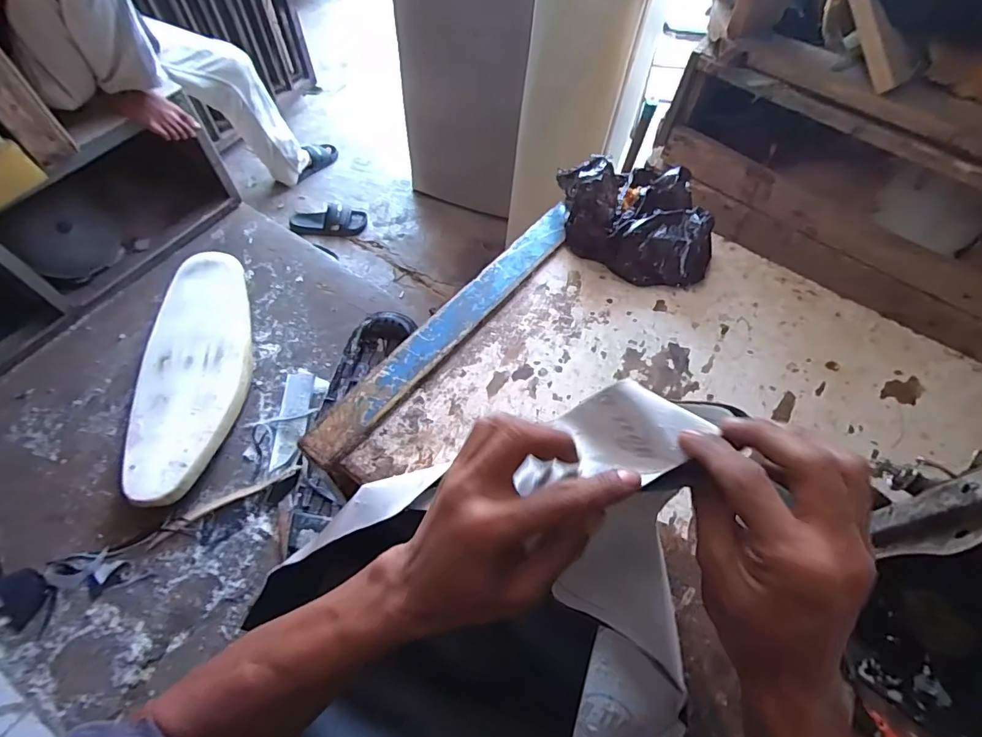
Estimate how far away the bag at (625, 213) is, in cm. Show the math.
Edge pixels: (564, 224), (714, 224)
Real span ≈ 20.0 cm
Apparent span = 714 − 564 = 150 px
Focal length ≈ 490 px
Depth = focal length × real span ÷ apparent span = 490 × 20.0 ÷ 150 = 65.3 cm
